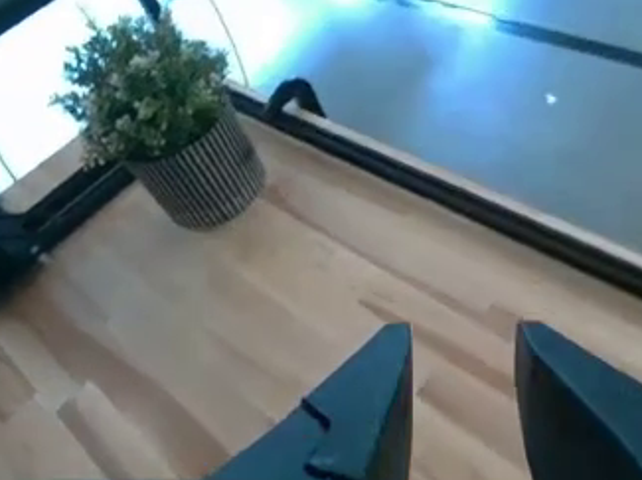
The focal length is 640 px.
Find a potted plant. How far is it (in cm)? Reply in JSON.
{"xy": [149, 97], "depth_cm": 61.5}
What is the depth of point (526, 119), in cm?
200.8
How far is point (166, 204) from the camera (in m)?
0.735
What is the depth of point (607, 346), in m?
0.546
